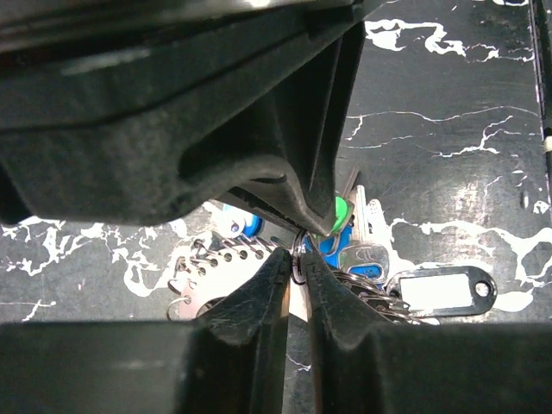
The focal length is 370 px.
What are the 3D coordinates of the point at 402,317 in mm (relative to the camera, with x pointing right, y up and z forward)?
(56, -49, 159)

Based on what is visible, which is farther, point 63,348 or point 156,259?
point 156,259

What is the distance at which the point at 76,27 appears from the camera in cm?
3.8

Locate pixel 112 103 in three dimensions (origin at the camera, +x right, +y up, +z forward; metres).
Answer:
(-0.014, 0.009, 0.034)

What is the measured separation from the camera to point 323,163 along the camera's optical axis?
12.8 cm

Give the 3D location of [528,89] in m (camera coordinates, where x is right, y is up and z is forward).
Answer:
(0.132, 0.062, 0.185)

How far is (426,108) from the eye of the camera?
196 mm

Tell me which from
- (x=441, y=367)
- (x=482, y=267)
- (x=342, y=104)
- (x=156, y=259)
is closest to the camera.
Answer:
(x=441, y=367)

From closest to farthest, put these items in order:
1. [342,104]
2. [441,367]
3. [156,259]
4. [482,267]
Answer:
[441,367]
[342,104]
[482,267]
[156,259]

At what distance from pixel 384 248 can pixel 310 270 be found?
77 mm

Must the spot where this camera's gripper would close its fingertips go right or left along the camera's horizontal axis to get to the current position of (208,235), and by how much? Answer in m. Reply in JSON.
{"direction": "left", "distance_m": 0.045}

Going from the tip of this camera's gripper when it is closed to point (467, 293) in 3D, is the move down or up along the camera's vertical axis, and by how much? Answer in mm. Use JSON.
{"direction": "down", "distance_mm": 20}

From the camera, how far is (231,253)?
18.7 cm

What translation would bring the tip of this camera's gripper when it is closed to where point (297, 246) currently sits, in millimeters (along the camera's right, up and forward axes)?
(2, 0, 29)

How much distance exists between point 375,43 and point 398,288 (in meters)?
0.144

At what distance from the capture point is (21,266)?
0.761 feet

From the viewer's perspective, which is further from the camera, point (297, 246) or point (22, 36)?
point (297, 246)

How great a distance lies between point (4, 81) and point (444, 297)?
17.2cm

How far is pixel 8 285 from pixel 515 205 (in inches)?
11.13

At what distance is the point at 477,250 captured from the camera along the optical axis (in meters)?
0.166

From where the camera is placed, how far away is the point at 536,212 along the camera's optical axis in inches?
6.48

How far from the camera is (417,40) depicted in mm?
211

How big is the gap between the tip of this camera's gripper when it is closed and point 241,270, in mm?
44

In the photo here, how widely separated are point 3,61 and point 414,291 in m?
0.166

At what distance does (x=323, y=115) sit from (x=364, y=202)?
95mm

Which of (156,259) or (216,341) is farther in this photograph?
(156,259)

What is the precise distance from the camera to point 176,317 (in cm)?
19.3
